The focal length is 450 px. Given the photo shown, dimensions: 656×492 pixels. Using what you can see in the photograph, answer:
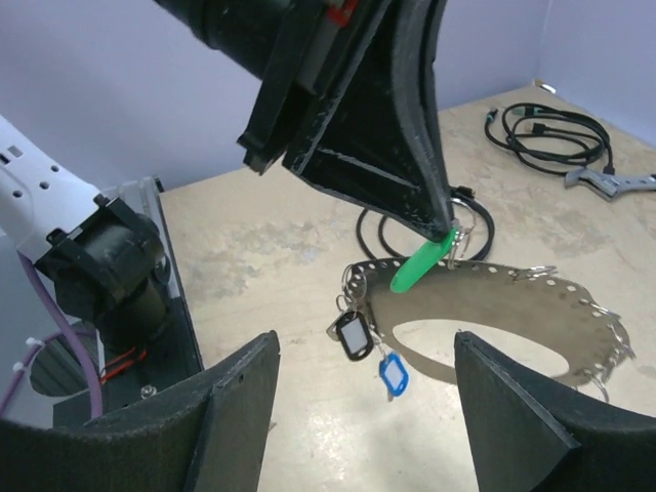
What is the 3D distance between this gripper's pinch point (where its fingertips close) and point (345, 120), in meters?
0.09

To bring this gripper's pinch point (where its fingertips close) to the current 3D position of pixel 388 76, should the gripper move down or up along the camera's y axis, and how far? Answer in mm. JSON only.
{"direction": "up", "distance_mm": 90}

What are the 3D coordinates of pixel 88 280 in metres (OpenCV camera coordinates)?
(-0.186, 0.027, 0.367)

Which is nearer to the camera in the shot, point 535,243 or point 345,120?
point 345,120

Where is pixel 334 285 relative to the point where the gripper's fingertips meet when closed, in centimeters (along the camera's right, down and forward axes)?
(-0.5, 1.6, 35.7)

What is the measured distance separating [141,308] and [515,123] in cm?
62.1

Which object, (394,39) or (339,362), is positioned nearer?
(394,39)

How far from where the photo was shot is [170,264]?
524mm

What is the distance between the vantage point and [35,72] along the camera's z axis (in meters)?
0.56

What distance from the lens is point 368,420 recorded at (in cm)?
38.3

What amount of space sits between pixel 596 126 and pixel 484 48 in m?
0.24

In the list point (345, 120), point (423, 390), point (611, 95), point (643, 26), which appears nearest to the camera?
point (345, 120)

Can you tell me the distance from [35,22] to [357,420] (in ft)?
1.82

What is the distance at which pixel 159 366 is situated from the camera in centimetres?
43.9

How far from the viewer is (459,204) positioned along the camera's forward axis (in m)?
0.58

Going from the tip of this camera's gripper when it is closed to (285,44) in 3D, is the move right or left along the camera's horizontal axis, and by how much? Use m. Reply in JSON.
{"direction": "left", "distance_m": 0.027}

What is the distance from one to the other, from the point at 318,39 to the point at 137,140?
22.57 inches

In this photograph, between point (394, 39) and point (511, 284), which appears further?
point (511, 284)

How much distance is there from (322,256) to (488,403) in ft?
1.44

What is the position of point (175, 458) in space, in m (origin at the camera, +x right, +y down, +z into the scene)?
(-0.024, 0.033, 0.072)

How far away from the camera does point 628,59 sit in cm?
66.3

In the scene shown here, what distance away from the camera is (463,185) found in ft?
2.01

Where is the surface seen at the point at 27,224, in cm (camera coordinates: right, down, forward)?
(-22.6, -1.6, 35.9)

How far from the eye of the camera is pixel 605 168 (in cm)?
59.7

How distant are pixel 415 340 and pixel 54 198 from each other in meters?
0.33

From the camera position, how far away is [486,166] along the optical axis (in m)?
0.64

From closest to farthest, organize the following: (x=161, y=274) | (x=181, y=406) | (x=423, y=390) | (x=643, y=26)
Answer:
(x=181, y=406) → (x=423, y=390) → (x=161, y=274) → (x=643, y=26)
